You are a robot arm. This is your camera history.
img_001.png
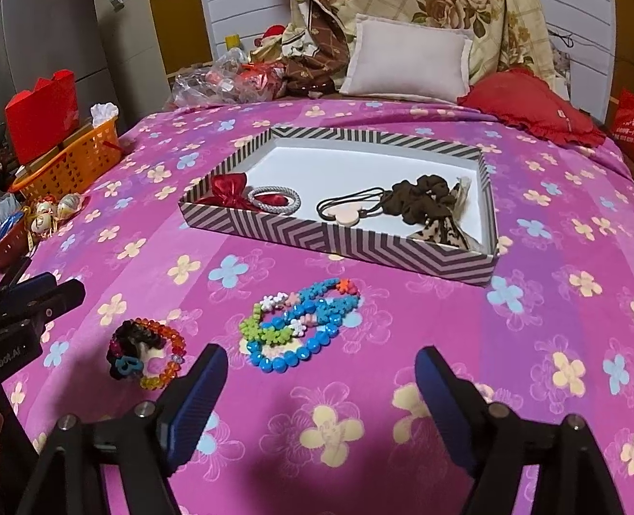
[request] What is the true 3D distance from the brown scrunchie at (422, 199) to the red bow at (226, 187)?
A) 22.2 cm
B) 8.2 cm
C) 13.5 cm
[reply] A
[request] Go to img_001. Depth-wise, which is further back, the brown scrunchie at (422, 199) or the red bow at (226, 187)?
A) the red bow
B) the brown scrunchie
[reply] A
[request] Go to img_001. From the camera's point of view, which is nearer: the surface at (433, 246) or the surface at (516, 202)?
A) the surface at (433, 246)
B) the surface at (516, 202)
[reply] A
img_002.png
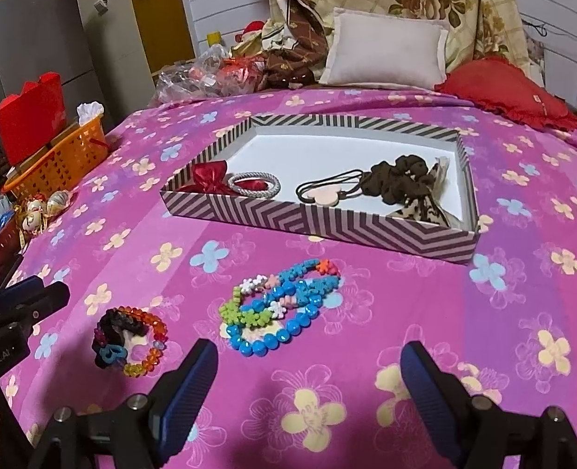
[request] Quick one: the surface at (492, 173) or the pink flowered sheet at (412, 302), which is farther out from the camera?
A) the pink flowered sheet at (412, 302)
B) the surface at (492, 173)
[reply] B
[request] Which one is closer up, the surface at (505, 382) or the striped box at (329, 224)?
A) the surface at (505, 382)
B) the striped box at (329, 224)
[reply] A
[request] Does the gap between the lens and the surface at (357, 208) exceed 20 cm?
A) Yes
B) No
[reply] A
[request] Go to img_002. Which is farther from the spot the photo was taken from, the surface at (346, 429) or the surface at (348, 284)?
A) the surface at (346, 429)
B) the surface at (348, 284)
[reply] B
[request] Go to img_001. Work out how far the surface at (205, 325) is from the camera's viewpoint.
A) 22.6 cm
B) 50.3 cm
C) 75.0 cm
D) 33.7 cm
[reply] A
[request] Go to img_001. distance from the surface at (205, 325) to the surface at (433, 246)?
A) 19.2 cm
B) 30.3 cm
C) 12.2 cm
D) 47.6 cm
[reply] A
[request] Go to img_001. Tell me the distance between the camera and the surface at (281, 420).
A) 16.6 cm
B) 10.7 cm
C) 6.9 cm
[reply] A
